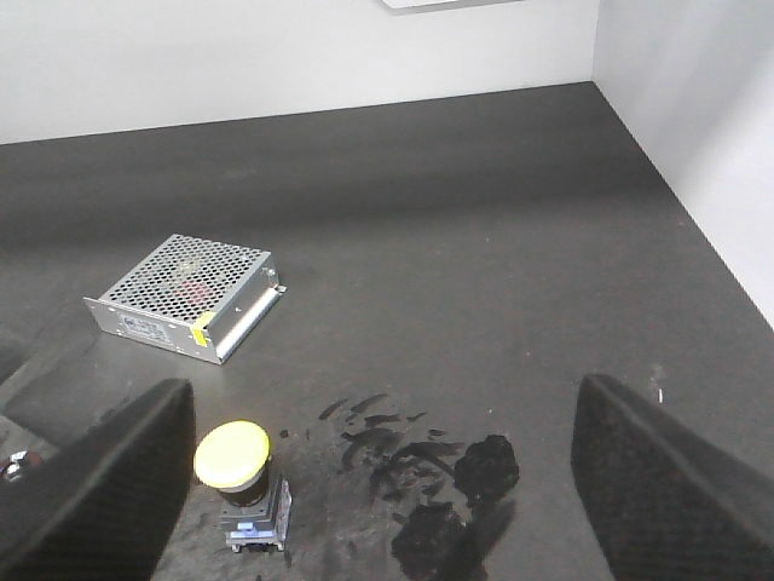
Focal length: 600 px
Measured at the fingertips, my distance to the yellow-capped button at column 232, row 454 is 218 millimetres.
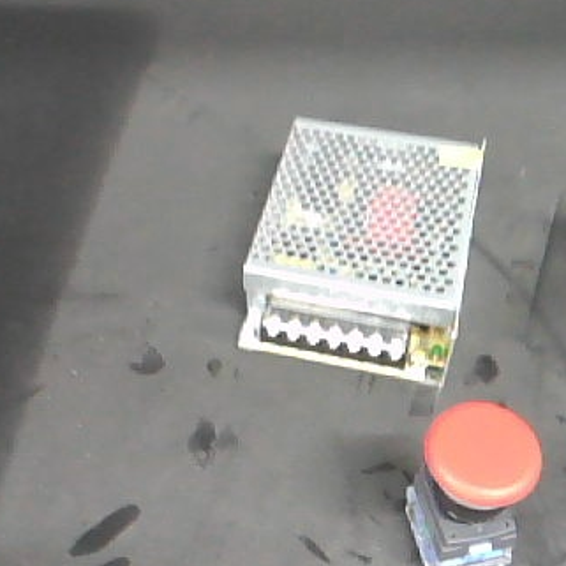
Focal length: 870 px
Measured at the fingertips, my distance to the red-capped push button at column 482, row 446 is 184 millimetres.
